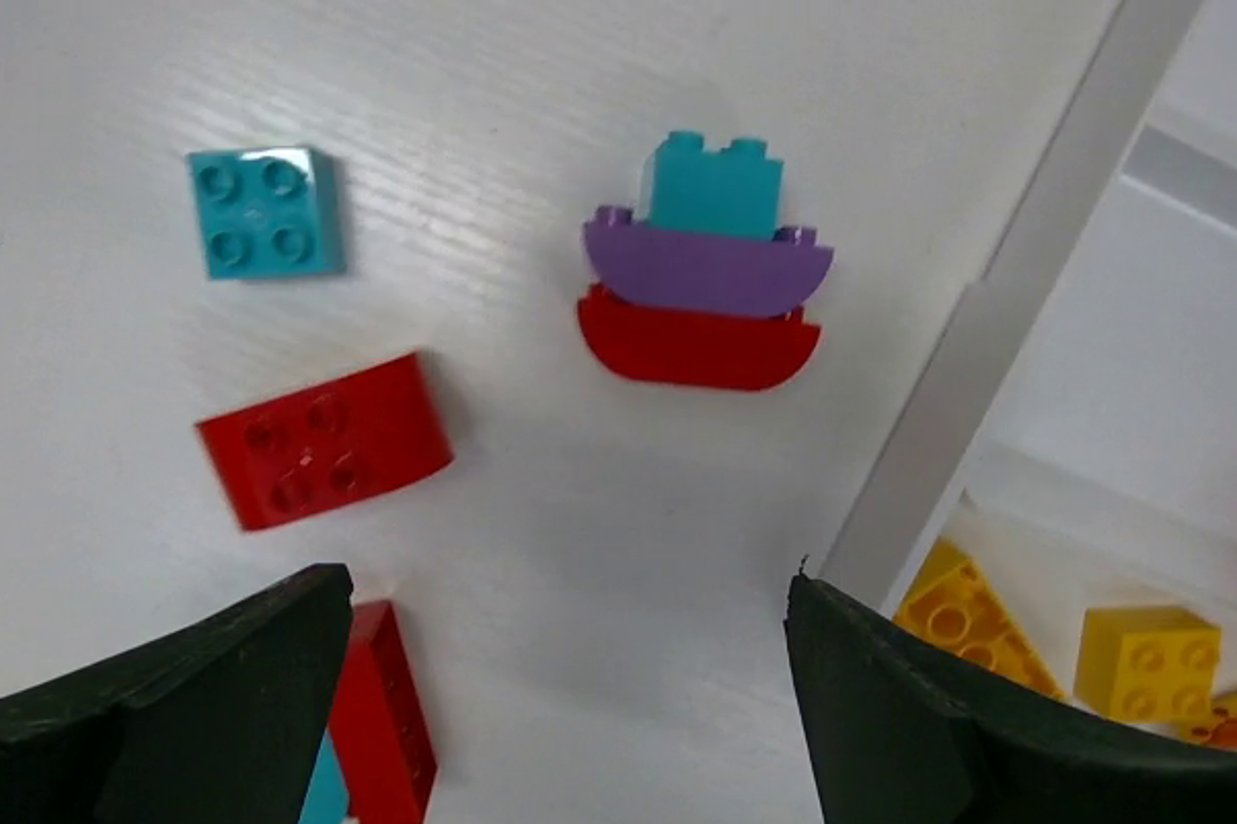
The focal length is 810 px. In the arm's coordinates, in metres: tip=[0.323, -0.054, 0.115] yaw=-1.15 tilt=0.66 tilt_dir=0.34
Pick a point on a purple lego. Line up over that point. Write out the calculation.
Purple lego: at (658, 268)
Going straight down, the gripper lands at: (555, 481)
Offset right in the image ≈ 0.025 m
Offset up in the image ≈ 0.061 m
Image right, in the arm's axes = (cos(yaw), sin(yaw)) = (cos(-1.15), sin(-1.15)) = (0.408, -0.913)
Image up, in the arm's axes = (-sin(yaw), cos(yaw)) = (0.913, 0.408)
Move = offset right · image right + offset up · image up = 0.025 · (0.408, -0.913) + 0.061 · (0.913, 0.408) = (0.066, 0.002) m
New position = tip + move = (0.323, -0.054) + (0.066, 0.002) = (0.389, -0.052) m
Distance to move = √(0.066² + 0.002²) = 0.066 m
Lined up to begin with (within 0.02 m)? 0.066 ≥ 0.02, so no
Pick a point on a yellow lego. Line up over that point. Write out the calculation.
Yellow lego: at (1145, 666)
Going straight down, the gripper lands at: (555, 481)
Offset right in the image ≈ 0.182 m
Offset up in the image ≈ -0.054 m
Image right, in the arm's axes = (cos(yaw), sin(yaw)) = (cos(-1.15), sin(-1.15)) = (0.408, -0.913)
Image up, in the arm's axes = (-sin(yaw), cos(yaw)) = (0.913, 0.408)
Move = offset right · image right + offset up · image up = 0.182 · (0.408, -0.913) + (-0.054) · (0.913, 0.408) = (0.025, -0.188) m
New position = tip + move = (0.323, -0.054) + (0.025, -0.188) = (0.348, -0.242) m
Distance to move = √(0.025² + (-0.188)²) = 0.190 m
Lined up to begin with (within 0.02 m)? 0.190 ≥ 0.02, so no
